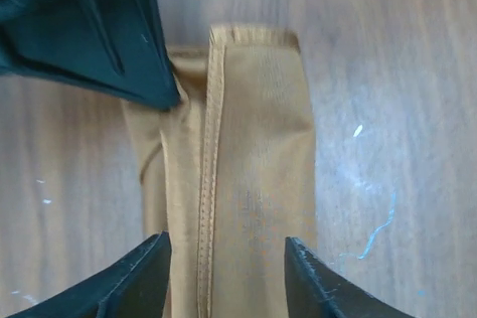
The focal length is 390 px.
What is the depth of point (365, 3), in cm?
21.8
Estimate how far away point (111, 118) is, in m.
0.219
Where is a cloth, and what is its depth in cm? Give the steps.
Position in the image: (226, 158)
Edges: (145, 230), (314, 218)
Size in the image = sqrt((314 - 145)^2 + (230 - 218)^2) = 169 px
Actual size: about 9.2 cm
Depth = focal length * actual size / size in the image = 390 * 9.2 / 169 = 21.2 cm
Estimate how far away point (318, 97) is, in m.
0.215
